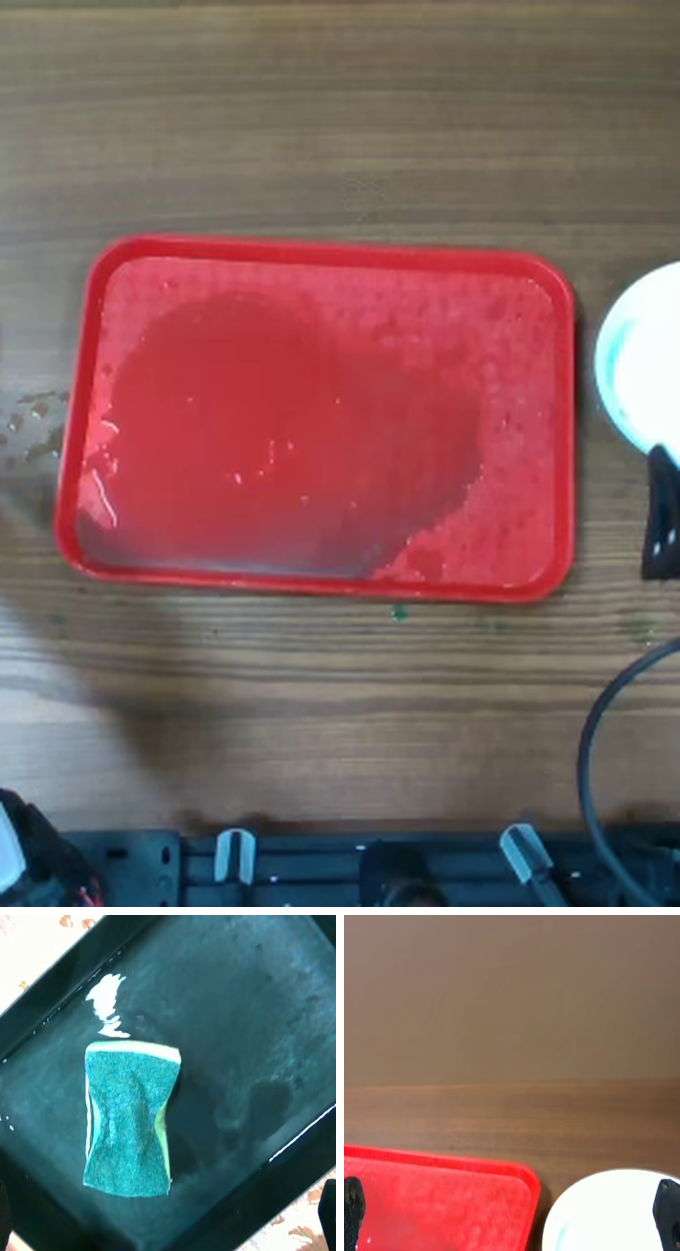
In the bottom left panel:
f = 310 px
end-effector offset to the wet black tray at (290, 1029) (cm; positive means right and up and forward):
+8.3, +1.7, +13.2
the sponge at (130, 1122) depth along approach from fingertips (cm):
7.9
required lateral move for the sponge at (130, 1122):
left
